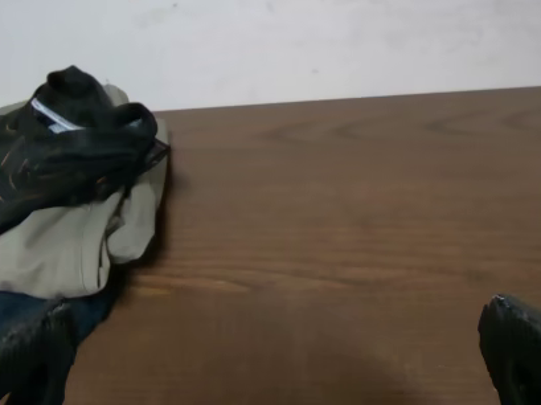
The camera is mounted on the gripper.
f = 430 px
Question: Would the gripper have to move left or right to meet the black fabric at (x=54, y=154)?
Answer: left

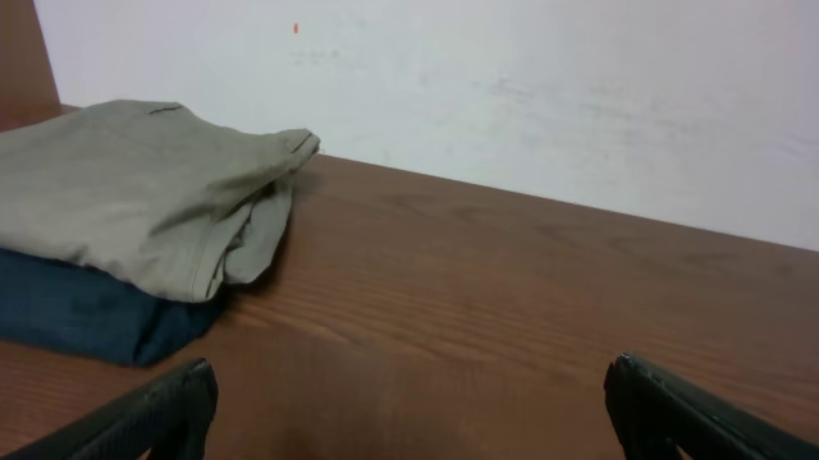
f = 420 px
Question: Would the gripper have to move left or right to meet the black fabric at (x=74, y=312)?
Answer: left

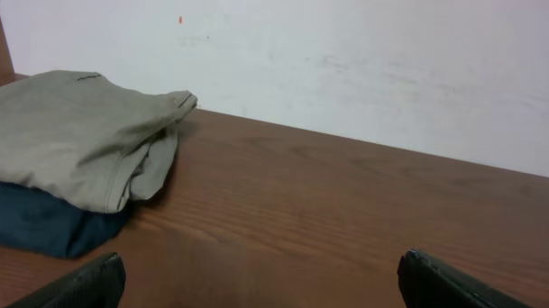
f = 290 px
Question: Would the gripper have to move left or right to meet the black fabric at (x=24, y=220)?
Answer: left

